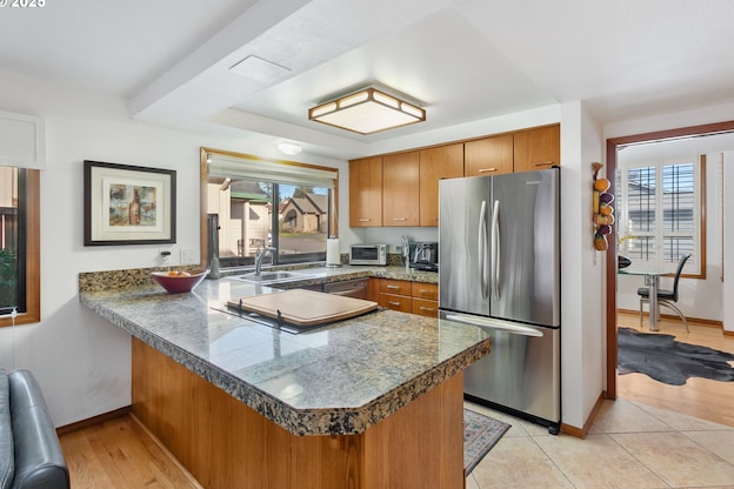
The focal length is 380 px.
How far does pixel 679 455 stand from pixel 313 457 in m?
2.32

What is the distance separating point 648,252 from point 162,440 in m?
6.45

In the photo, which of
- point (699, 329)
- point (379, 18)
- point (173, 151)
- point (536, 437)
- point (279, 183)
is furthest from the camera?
point (699, 329)

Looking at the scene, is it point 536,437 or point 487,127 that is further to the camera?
point 487,127

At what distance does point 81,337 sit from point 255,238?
1.54m

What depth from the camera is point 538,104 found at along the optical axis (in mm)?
2743

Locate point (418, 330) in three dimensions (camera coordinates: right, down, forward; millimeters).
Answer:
(212, 357, 1552)

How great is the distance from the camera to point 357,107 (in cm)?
246

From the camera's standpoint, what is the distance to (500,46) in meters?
1.72

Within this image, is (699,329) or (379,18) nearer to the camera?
(379,18)

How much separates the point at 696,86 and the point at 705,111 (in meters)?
0.53

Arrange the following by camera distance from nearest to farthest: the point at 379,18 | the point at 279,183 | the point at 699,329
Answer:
the point at 379,18
the point at 279,183
the point at 699,329

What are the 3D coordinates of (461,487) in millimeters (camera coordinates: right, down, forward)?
(375, 962, 1490)

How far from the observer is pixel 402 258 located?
4.15m

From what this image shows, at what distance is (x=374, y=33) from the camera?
1460 mm

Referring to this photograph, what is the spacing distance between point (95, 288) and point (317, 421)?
93.7 inches

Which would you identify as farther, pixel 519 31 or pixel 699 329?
pixel 699 329

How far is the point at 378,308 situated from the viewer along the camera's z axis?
1892mm

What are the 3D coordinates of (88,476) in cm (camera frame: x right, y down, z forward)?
(-149, 124, 202)

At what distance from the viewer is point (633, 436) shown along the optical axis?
94.9 inches

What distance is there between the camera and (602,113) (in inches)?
105

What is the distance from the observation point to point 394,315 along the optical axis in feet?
5.92

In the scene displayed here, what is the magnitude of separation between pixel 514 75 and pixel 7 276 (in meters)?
3.31
